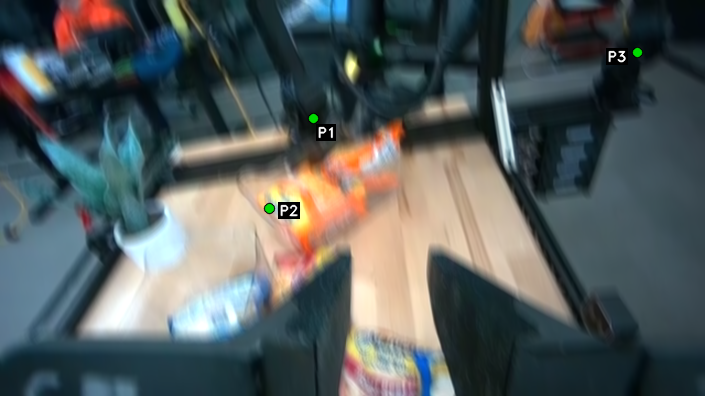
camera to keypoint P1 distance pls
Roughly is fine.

About 70 centimeters from the camera.

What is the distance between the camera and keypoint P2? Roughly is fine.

That's 58 centimeters.

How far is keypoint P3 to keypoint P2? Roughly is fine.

Somewhere around 67 centimeters.

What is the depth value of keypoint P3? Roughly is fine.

About 60 centimeters.

